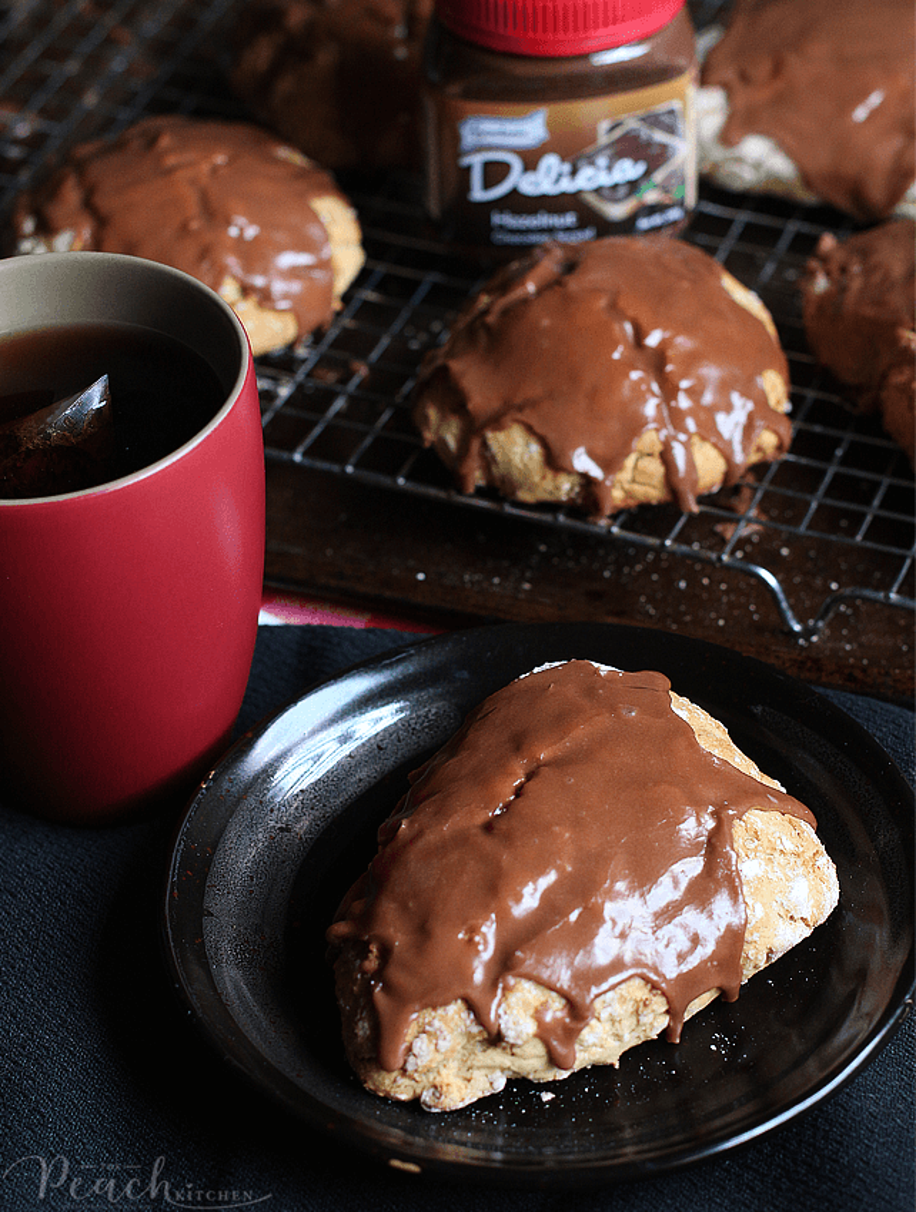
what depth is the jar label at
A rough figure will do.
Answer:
Approx. 547 mm
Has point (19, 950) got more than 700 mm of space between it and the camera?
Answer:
No
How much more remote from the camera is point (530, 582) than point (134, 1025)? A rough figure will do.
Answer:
Approx. 96 mm
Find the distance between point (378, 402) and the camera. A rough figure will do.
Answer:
Approx. 563 mm
